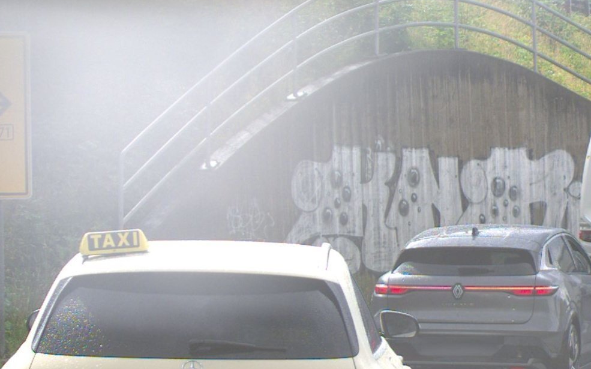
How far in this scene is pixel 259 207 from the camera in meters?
27.3

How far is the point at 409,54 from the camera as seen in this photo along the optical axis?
3057 cm

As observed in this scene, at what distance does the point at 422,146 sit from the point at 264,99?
2.82 m

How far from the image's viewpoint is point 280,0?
32422mm

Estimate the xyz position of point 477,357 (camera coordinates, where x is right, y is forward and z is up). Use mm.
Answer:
(1491, 16748, -1407)

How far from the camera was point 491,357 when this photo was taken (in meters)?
16.7

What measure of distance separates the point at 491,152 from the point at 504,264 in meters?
14.4

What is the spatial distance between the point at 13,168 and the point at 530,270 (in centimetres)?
748

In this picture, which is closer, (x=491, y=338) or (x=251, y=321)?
(x=251, y=321)

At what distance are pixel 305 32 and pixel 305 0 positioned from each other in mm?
814

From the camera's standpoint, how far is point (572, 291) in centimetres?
1707

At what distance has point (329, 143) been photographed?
28671 mm

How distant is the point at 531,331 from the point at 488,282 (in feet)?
1.76

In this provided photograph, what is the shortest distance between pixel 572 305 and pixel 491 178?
14366 millimetres

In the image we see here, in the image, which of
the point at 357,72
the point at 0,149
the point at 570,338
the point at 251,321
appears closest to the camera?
the point at 251,321

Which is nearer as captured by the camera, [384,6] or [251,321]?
[251,321]

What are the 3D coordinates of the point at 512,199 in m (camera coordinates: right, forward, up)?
(3.34, 31.56, -0.23)

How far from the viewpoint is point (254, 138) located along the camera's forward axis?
91.1ft

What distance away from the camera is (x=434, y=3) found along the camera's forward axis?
110 ft

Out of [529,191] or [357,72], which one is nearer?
[357,72]

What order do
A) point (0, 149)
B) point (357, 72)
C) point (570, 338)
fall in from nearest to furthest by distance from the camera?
point (570, 338), point (0, 149), point (357, 72)

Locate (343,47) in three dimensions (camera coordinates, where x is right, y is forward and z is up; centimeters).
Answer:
(70, 3011, 199)

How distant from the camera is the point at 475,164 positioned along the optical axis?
102 ft
